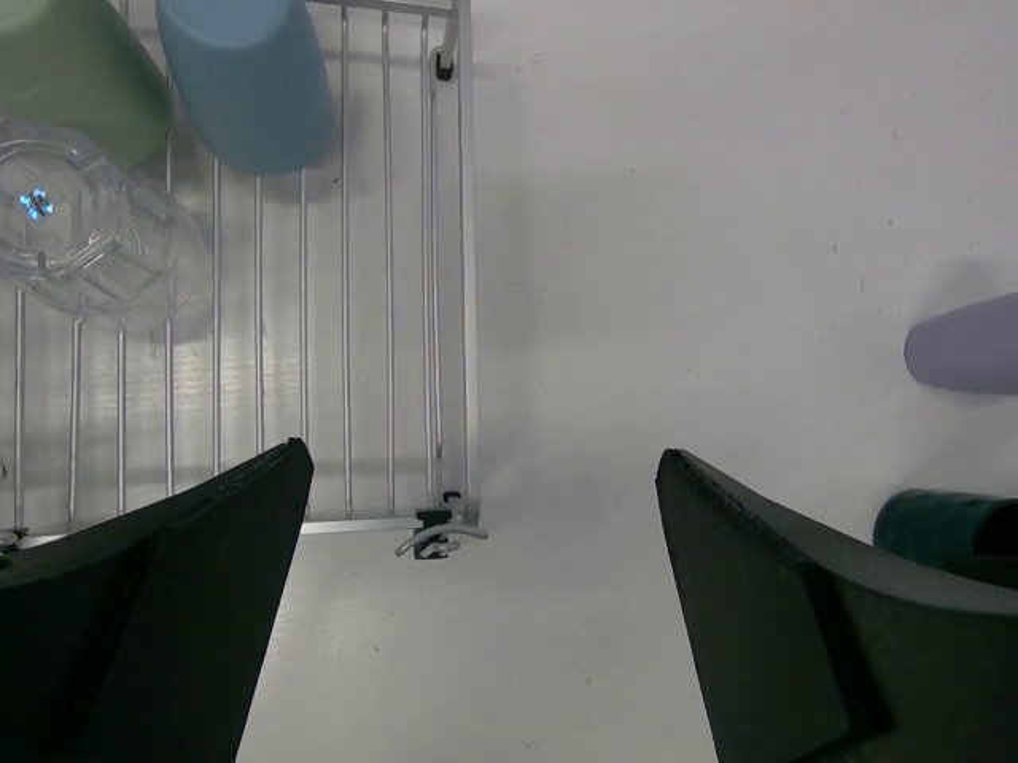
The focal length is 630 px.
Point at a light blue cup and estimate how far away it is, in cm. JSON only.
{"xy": [245, 62], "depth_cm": 26.1}
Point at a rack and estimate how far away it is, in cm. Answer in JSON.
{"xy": [338, 345], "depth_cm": 40.2}
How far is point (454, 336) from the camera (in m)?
0.421
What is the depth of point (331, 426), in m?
0.398
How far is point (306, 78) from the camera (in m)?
0.298
